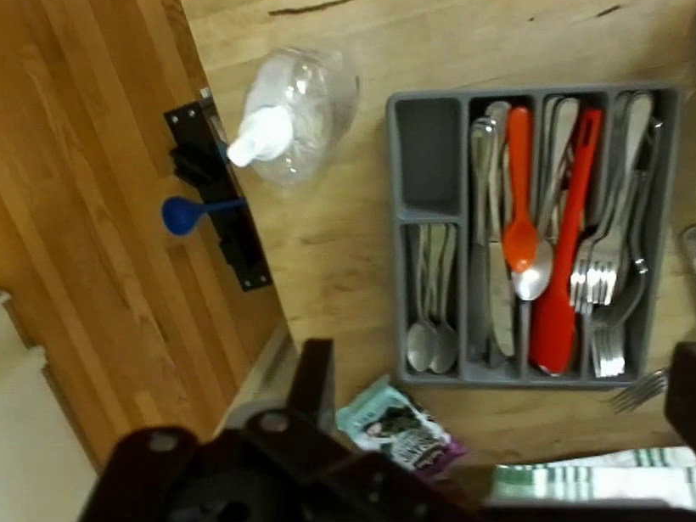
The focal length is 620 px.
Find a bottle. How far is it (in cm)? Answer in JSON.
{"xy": [321, 107], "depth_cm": 45.8}
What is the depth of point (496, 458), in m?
0.755
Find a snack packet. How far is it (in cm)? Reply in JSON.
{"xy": [401, 429], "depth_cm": 70.9}
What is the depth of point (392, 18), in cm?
56.7
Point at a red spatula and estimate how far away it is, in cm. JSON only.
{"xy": [555, 327], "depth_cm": 63.0}
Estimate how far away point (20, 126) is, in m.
1.603
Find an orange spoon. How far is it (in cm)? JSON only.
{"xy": [521, 242], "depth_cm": 60.5}
